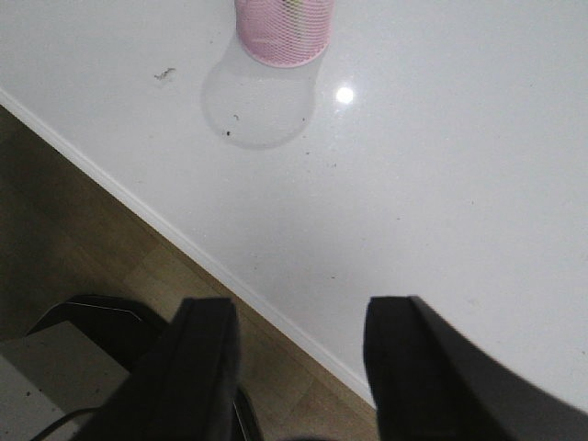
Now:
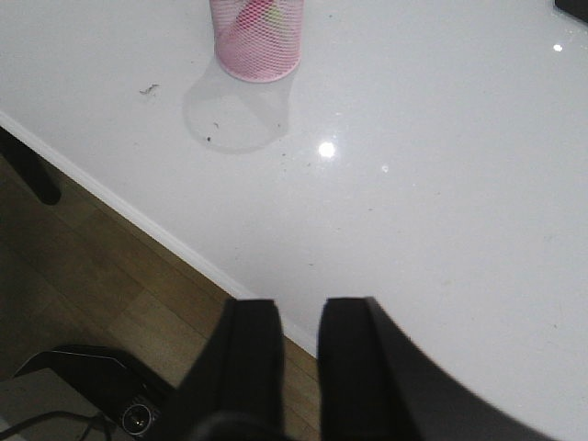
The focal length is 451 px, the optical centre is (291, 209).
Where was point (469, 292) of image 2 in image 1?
[497, 312]
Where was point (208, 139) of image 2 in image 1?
[227, 133]
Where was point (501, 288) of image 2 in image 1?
[531, 309]
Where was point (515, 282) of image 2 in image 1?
[547, 303]
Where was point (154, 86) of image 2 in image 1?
[170, 70]
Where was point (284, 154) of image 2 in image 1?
[308, 153]
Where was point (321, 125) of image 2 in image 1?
[349, 119]
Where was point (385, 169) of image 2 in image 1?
[417, 173]
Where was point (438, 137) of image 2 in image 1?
[476, 137]
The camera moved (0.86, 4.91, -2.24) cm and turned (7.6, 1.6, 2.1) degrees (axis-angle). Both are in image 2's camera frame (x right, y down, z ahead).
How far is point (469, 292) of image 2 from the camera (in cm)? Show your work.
Same point in image 1: (497, 312)
Lens distortion: small
With the camera's turn undone = (497, 312) rotated by (-7.6, -1.6, -2.1) degrees = (494, 368)
Parallax in y = 368 - 292 = 76 px
Pixels from centre = 368 - 209 = 159 px
Depth = (focal length · move down - pixels from centre · move ahead) / parallax = (451 · 4.91 - 159 · (-2.24)) / 76 = (2214.41 - (-356.16)) / 76 = 2570.57 / 76 = 33.8 cm
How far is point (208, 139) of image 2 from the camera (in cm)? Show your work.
Same point in image 1: (227, 133)
Lens distortion: small
With the camera's turn undone = (227, 133) rotated by (-7.6, -1.6, -2.1) degrees = (213, 196)
Parallax in y = 196 - 139 = 57 px
Pixels from centre = 196 - 209 = -13 px
Depth = (focal length · move down - pixels from centre · move ahead) / parallax = (451 · 4.91 - (-13) · (-2.24)) / 57 = (2214.41 - 29.12) / 57 = 2185.29 / 57 = 38.3 cm
